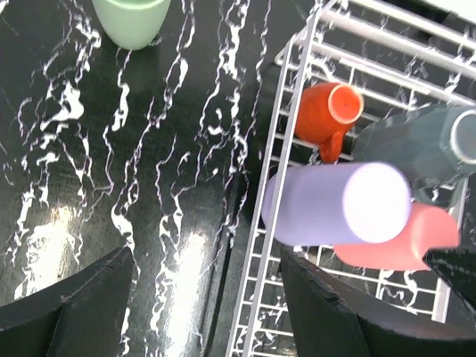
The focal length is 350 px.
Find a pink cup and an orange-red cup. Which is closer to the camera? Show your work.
Pink cup: pixel (431, 228), depth ≈ 29.3 cm
Orange-red cup: pixel (331, 108), depth ≈ 33.0 cm
Depths: 29.3 < 33.0
Closer to the camera: pink cup
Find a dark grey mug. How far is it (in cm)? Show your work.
Pixel: (438, 143)
Endpoints: (404, 113), (454, 183)
Size in the image = √((454 − 404)² + (183 − 113)²) = 86 px
Physical size ≈ 8.0 cm
Distance = focal length × physical size ÷ size in the image = 350 × 8.0 ÷ 86 = 32.6 cm
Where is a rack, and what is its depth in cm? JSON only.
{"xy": [337, 40], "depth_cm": 44.4}
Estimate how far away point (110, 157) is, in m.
0.382
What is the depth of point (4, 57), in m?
0.358
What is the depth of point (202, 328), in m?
0.405
